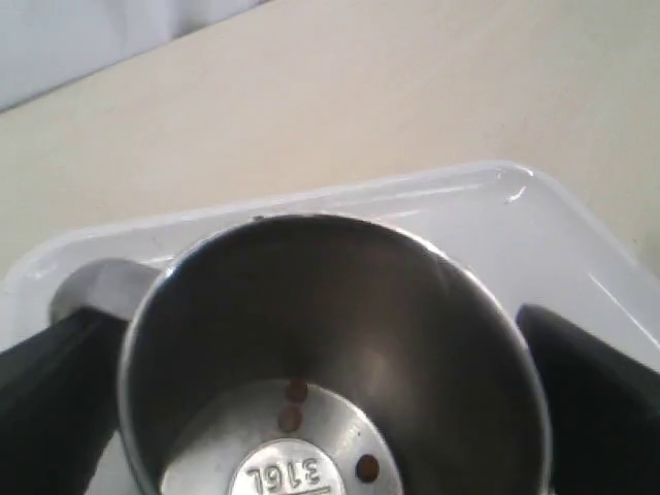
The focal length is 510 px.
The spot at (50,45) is 1.9 centimeters above the table.
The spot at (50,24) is 3.0 centimeters above the table.
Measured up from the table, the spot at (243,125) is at 0.0 centimeters.
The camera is 15.8 centimeters above the table.
